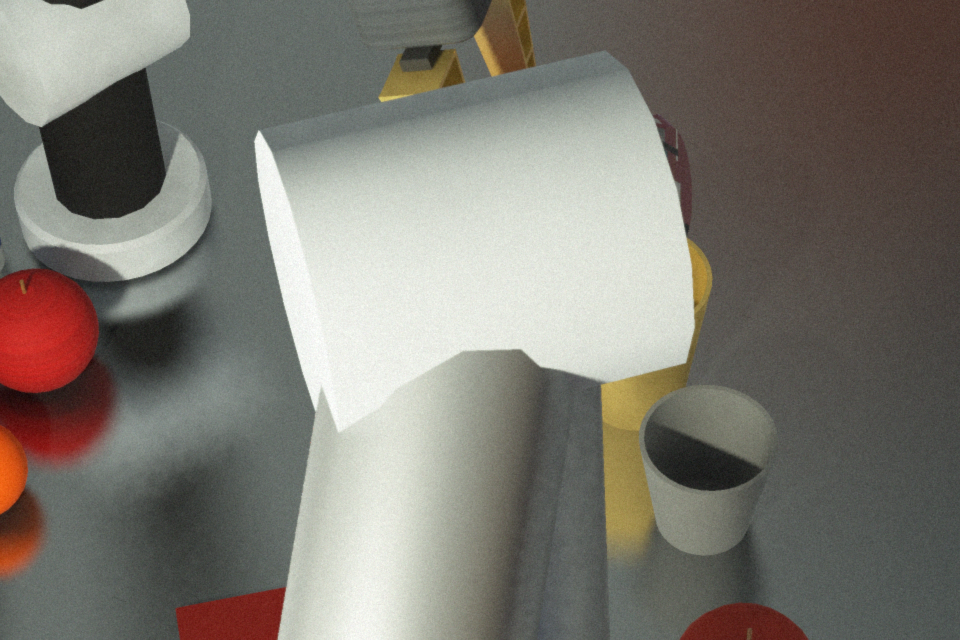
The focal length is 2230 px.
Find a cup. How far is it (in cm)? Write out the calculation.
Pixel: (706, 458)
Edges: (669, 541), (728, 388)
Apparent span = sqrt((728 - 669)^2 + (541 - 388)^2) = 164 px
Real span ≈ 9.6 cm
Depth = focal length * real span / apparent span = 2230 * 9.6 / 164 = 130.5 cm
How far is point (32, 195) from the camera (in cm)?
145.8
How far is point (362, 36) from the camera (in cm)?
93.9
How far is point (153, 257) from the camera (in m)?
1.443
